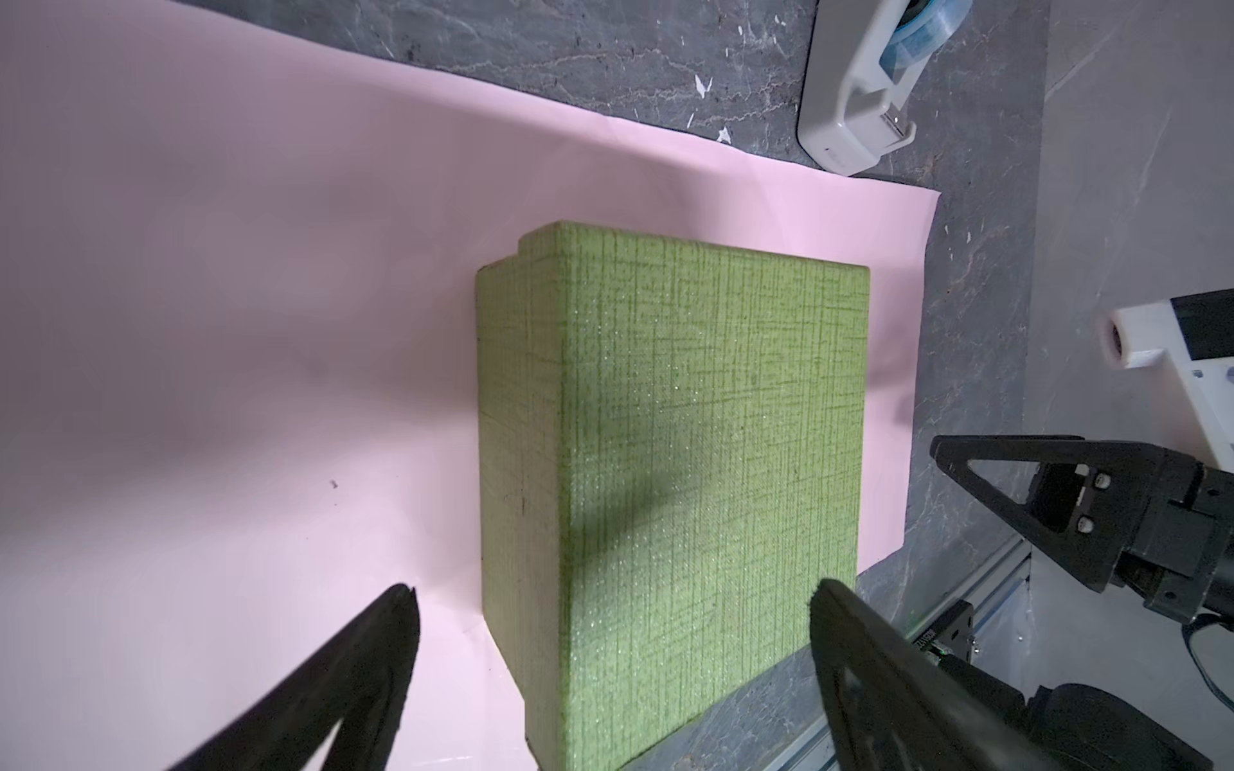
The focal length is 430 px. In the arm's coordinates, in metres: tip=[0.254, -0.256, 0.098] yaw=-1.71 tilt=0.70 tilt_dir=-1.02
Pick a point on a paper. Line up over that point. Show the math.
Paper: at (263, 196)
Where the gripper would land: (587, 591)
Error right in the image ≈ -0.066 m
Error up in the image ≈ 0.096 m
Image right, in the arm's axes = (cos(yaw), sin(yaw)) = (cos(-1.71), sin(-1.71)) = (-0.139, -0.990)
Image up, in the arm's axes = (-sin(yaw), cos(yaw)) = (0.990, -0.139)
Move = error right × image right + error up × image up = -0.066 × (-0.139, -0.990) + 0.096 × (0.990, -0.139) = (0.104, 0.052) m
Goal = tip + move = (0.254, -0.256) + (0.104, 0.052) = (0.358, -0.204) m
Distance to move = √(0.104² + 0.052²) = 0.116 m
Lined up to begin with (within 0.02 m)? 0.116 ≥ 0.02, so no
